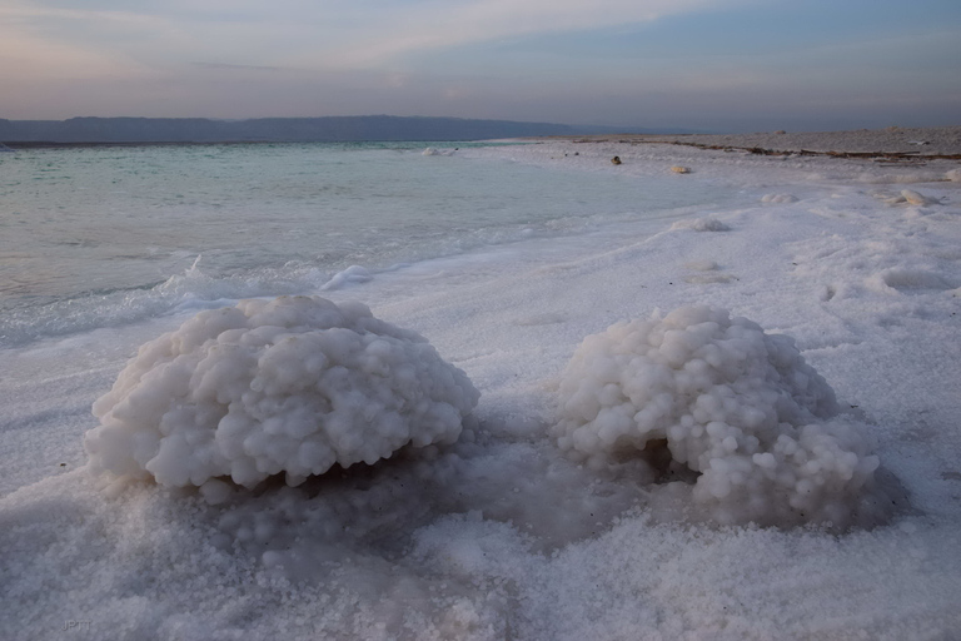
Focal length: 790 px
How far off is the white salt crust located at (275, 394) from whoever took this picture?
[1] 96 cm
[2] 38 cm
[3] 60 cm
1
So how far away from us is point (906, 528) in this picture?
[1] 334 cm
[2] 50 cm
[3] 95 cm
[4] 178 cm
3
distance camera point (688, 387)
[1] 190 cm
[2] 102 cm
2
Could you estimate how far point (501, 476) is from the camera?
[1] 219 cm
[2] 51 cm
[3] 105 cm
3
How far from the camera would you say point (751, 374) is?
[1] 57 cm
[2] 104 cm
2
Please determine how far apart point (751, 374) and the white salt crust located at (275, 394) are.
[1] 61 cm
[2] 20 cm
[3] 11 cm
[4] 35 cm
1
